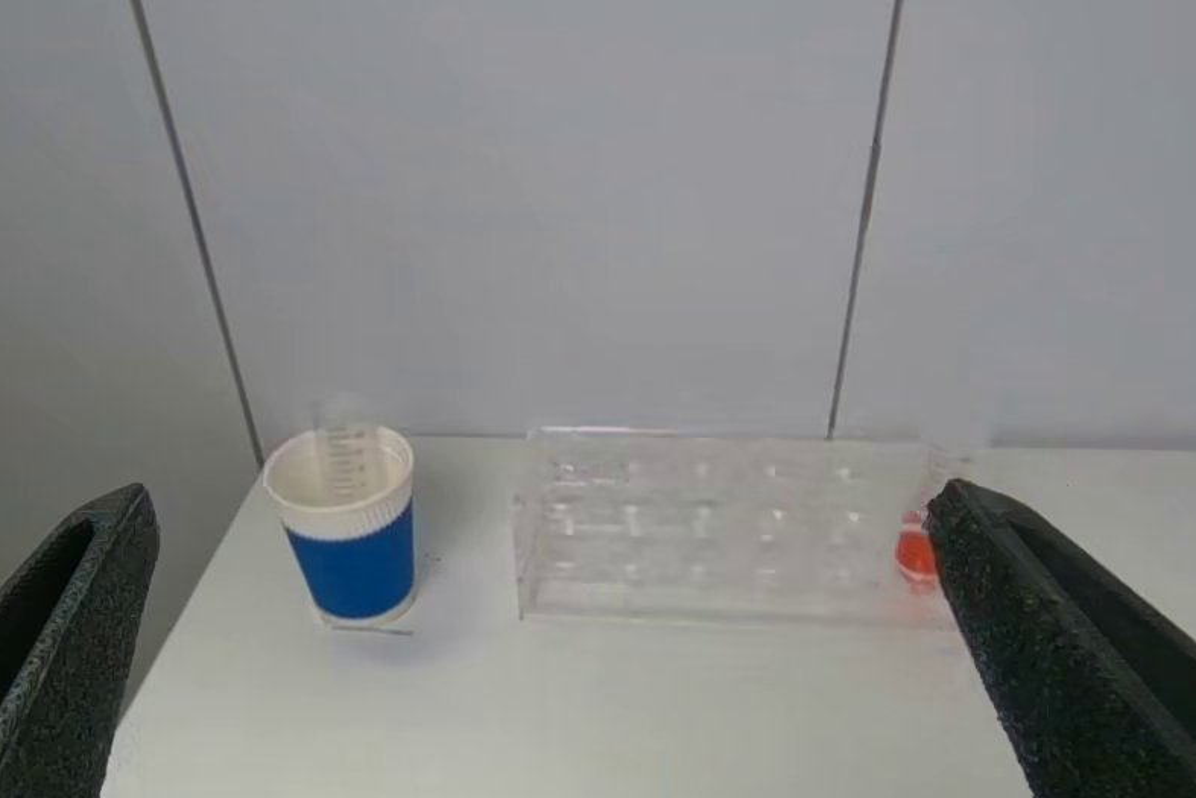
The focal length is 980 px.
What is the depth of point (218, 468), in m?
0.790
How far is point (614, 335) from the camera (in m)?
0.638
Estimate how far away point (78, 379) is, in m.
0.761
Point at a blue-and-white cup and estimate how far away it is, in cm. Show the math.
Pixel: (351, 537)
Opposite edges: (285, 527), (413, 525)
Apparent size = √((413 - 285)² + (527 - 525)²) = 128 px
True size ≈ 6.8 cm
Depth = focal length × true size / apparent size = 980 × 6.8 / 128 = 52.1 cm
